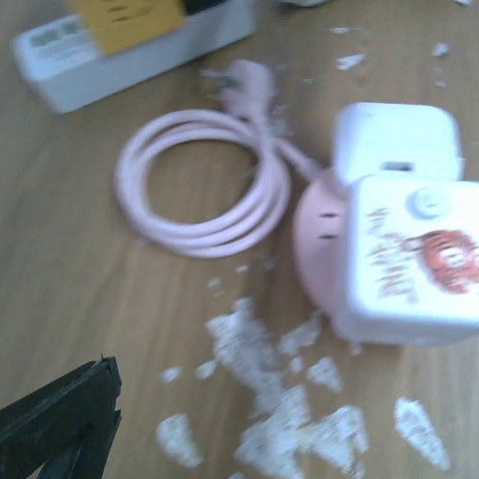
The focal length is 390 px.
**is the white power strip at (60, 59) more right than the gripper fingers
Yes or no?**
no

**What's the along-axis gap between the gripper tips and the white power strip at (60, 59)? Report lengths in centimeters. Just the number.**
21.0

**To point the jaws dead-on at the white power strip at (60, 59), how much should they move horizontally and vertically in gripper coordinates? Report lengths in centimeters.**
15.6 to the left and 7.2 up

